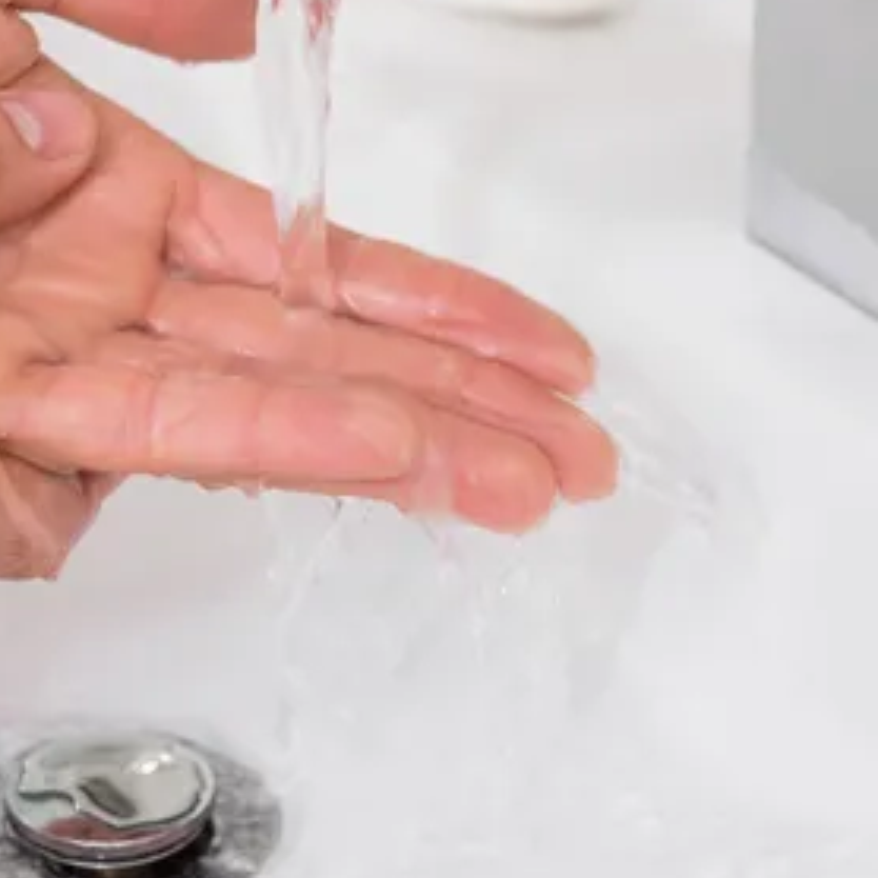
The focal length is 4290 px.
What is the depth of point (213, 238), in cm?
85.7
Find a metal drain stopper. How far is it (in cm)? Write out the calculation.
Location: (108, 800)
Edges: (4, 806), (213, 794)
Size in the image = sqrt((213 - 4)^2 + (806 - 794)^2) = 209 px
Physical size ≈ 4.0 cm
Distance = focal length * physical size / size in the image = 4290 * 4.0 / 209 = 82.1 cm
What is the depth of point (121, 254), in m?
0.854
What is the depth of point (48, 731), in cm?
85.2
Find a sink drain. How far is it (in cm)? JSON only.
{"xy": [112, 829], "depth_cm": 80.4}
